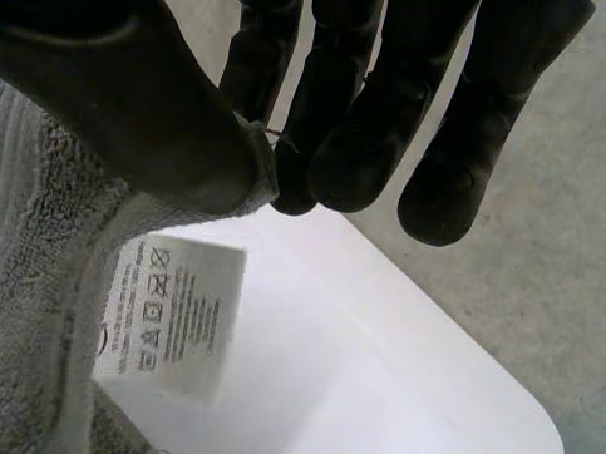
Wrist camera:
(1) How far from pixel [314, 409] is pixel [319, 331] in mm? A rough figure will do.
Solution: 82 mm
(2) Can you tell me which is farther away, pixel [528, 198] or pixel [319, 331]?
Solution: Pixel [528, 198]
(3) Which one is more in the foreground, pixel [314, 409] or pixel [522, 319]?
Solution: Pixel [314, 409]
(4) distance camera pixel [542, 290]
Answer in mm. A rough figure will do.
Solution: 538 mm
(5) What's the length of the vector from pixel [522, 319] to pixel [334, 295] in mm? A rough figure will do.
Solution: 236 mm
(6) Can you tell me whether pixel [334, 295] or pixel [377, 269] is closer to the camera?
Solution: Pixel [334, 295]
